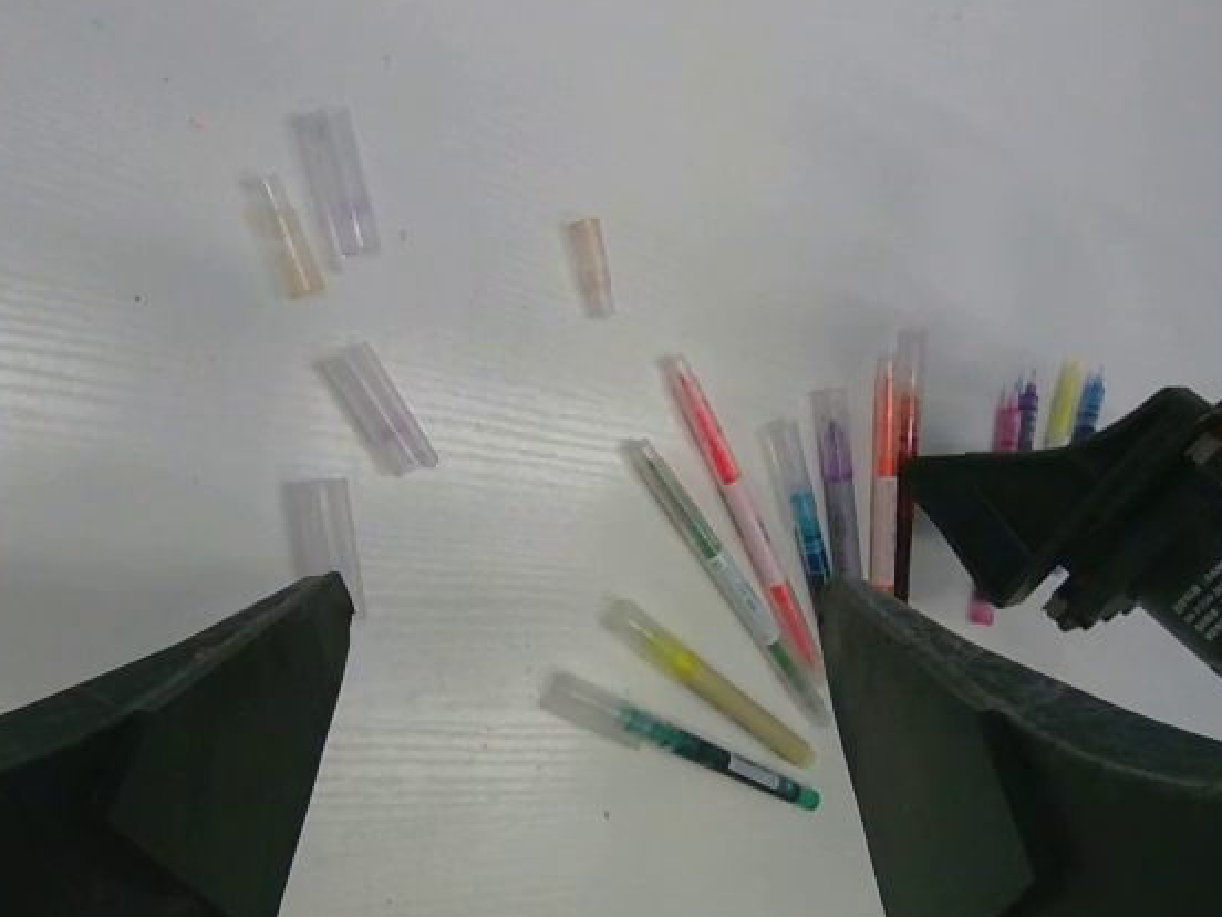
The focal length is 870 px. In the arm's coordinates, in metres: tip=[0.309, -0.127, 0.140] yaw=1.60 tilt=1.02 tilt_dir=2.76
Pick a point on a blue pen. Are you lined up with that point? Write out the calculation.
Blue pen: pixel (784, 446)
Spot straight below the gripper: (357, 555)
Error right in the image ≈ 0.173 m
Error up in the image ≈ 0.038 m
Image right, in the arm's axes = (cos(yaw), sin(yaw)) = (cos(1.60), sin(1.60)) = (-0.029, 1.000)
Image up, in the arm's axes = (-sin(yaw), cos(yaw)) = (-1.000, -0.029)
Move = error right × image right + error up × image up = 0.173 × (-0.029, 1.000) + 0.038 × (-1.000, -0.029) = (-0.043, 0.172) m
New position = tip + move = (0.309, -0.127) + (-0.043, 0.172) = (0.266, 0.045) m
Distance to move = √((-0.043)² + 0.172²) = 0.177 m
Lined up (within 0.02 m)? 0.177 ≥ 0.02, so no
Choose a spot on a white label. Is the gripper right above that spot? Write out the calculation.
White label: pixel (756, 616)
Spot straight below the gripper: (357, 555)
Error right in the image ≈ 0.155 m
Error up in the image ≈ -0.030 m
Image right, in the arm's axes = (cos(yaw), sin(yaw)) = (cos(1.60), sin(1.60)) = (-0.029, 1.000)
Image up, in the arm's axes = (-sin(yaw), cos(yaw)) = (-1.000, -0.029)
Move = error right × image right + error up × image up = 0.155 × (-0.029, 1.000) + (-0.030) × (-1.000, -0.029) = (0.026, 0.156) m
New position = tip + move = (0.309, -0.127) + (0.026, 0.156) = (0.335, 0.029) m
Distance to move = √(0.026² + 0.156²) = 0.158 m
Lined up (within 0.02 m)? 0.158 ≥ 0.02, so no
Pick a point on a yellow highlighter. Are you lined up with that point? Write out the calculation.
Yellow highlighter: pixel (647, 639)
Spot straight below the gripper: (357, 555)
Error right in the image ≈ 0.105 m
Error up in the image ≈ -0.034 m
Image right, in the arm's axes = (cos(yaw), sin(yaw)) = (cos(1.60), sin(1.60)) = (-0.029, 1.000)
Image up, in the arm's axes = (-sin(yaw), cos(yaw)) = (-1.000, -0.029)
Move = error right × image right + error up × image up = 0.105 × (-0.029, 1.000) + (-0.034) × (-1.000, -0.029) = (0.031, 0.106) m
New position = tip + move = (0.309, -0.127) + (0.031, 0.106) = (0.340, -0.021) m
Distance to move = √(0.031² + 0.106²) = 0.110 m
Lined up (within 0.02 m)? 0.110 ≥ 0.02, so no
